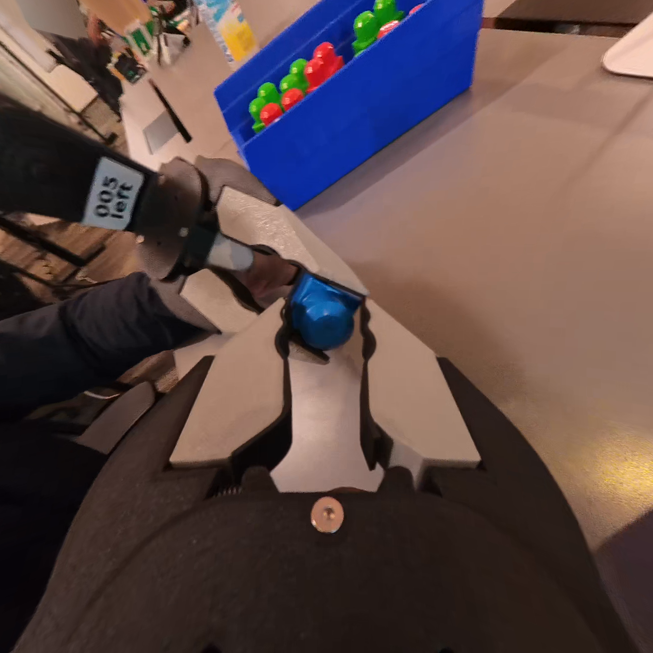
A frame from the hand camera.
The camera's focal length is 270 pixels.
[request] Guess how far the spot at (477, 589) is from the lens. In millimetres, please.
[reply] 41 millimetres
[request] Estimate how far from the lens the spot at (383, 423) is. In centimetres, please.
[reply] 7.1 centimetres
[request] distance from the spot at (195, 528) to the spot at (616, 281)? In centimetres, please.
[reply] 27.0 centimetres
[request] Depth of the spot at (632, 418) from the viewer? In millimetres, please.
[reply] 157 millimetres
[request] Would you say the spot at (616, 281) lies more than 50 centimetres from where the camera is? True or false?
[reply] false
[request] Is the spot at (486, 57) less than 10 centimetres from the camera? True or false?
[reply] false
